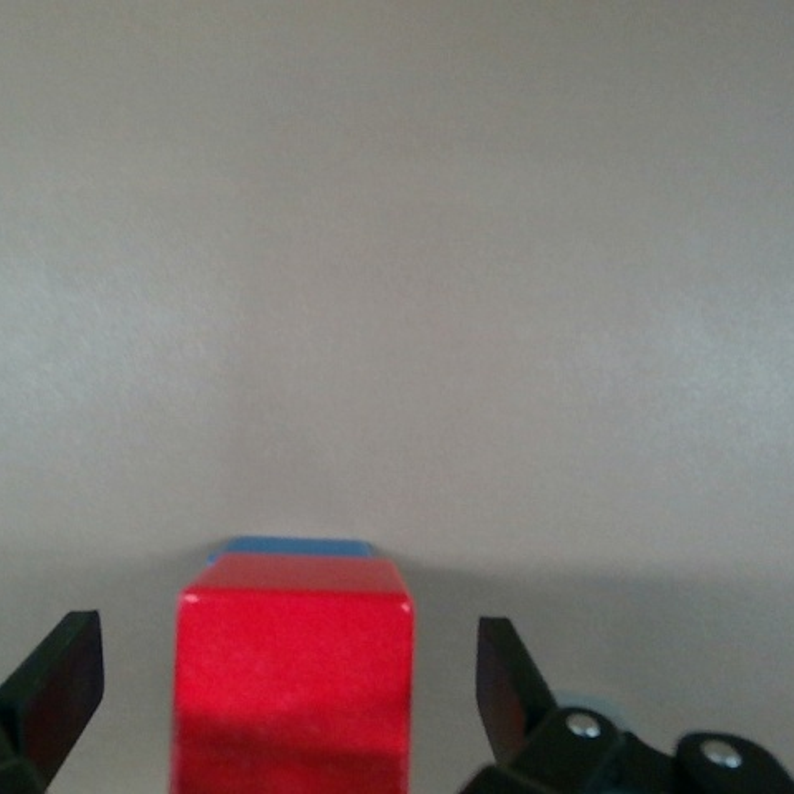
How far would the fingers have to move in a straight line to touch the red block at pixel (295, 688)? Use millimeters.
29
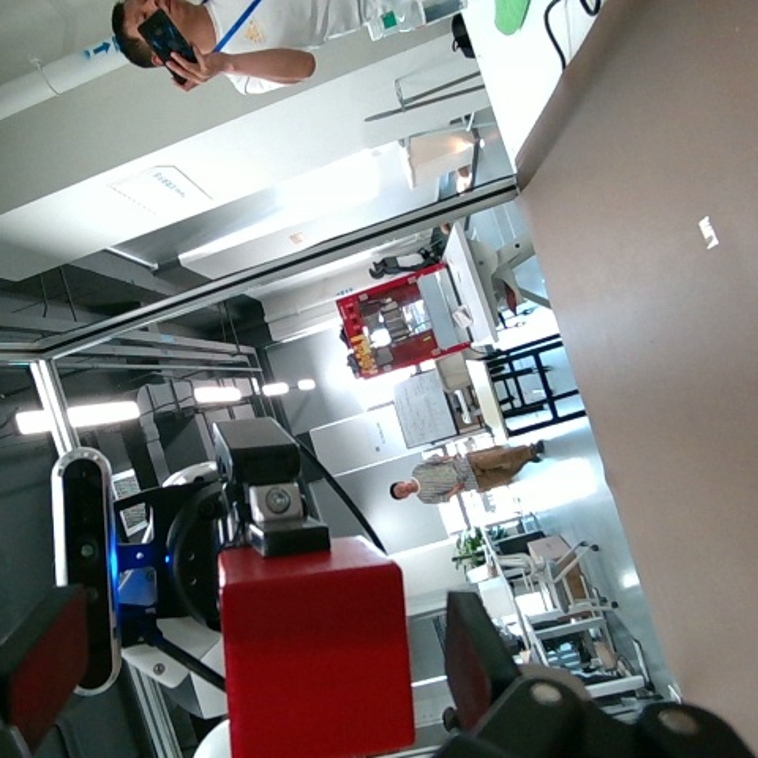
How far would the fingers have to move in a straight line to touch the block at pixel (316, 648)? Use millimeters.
34
